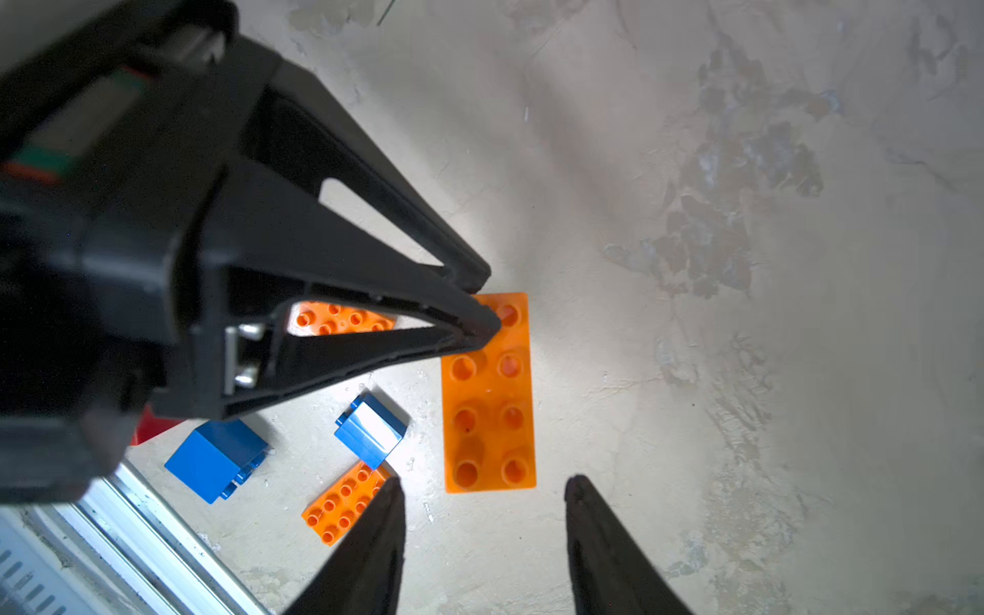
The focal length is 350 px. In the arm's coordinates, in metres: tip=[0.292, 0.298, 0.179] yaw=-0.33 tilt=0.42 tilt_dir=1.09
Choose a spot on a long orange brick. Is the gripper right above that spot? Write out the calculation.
Long orange brick: pixel (489, 394)
Where the gripper would land: (482, 444)
Offset right in the picture ≈ 0.004 m
Offset up in the picture ≈ 0.017 m
Picture right, in the arm's axes = (cos(yaw), sin(yaw)) = (cos(-0.33), sin(-0.33)) = (0.946, -0.324)
Picture up, in the arm's axes = (-sin(yaw), cos(yaw)) = (0.324, 0.946)
Move = offset right × picture right + offset up × picture up = 0.004 × (0.946, -0.324) + 0.017 × (0.324, 0.946) = (0.009, 0.015) m
New position = tip + move = (0.292, 0.298) + (0.009, 0.015) = (0.301, 0.313) m
Length of the move = √(0.009² + 0.015²) = 0.017 m
Lined up (within 0.02 m)? 0.017 < 0.02, so yes
